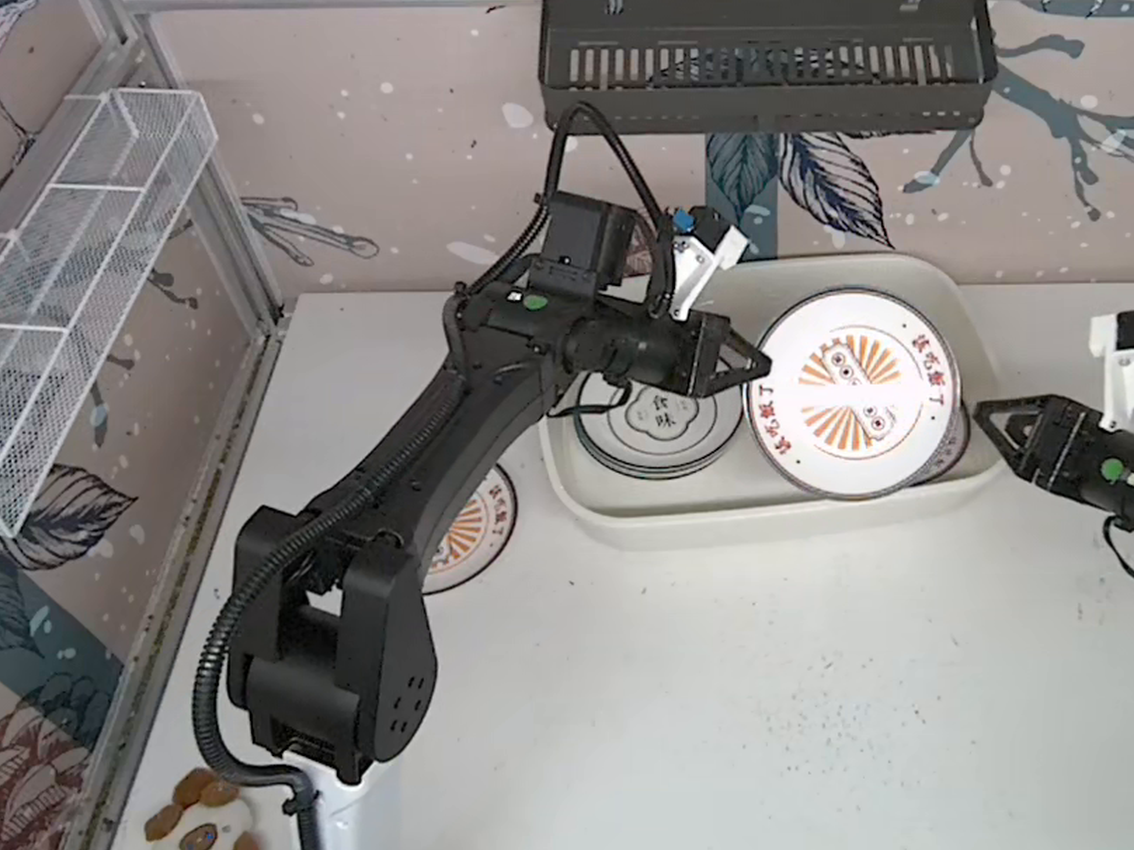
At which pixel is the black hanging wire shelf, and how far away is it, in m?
(698, 56), 1.080 m
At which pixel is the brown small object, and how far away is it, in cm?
(201, 833), 81.6 cm
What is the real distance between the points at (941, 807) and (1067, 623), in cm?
22.0
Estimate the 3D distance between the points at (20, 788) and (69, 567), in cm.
18.4
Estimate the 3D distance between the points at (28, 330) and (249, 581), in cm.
41.8
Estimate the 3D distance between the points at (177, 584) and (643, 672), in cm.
50.6
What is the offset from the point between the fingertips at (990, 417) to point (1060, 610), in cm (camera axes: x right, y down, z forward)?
10.9, 18.8, 15.0
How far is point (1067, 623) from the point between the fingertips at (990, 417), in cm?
27.1
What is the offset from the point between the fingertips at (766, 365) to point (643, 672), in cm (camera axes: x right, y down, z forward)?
-10.8, 28.1, 8.2
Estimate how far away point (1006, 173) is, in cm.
115.0
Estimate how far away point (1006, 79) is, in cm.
106.1
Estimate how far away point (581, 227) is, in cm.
71.3
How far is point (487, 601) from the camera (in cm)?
99.4
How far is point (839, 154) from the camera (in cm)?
113.4
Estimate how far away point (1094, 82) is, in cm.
106.1
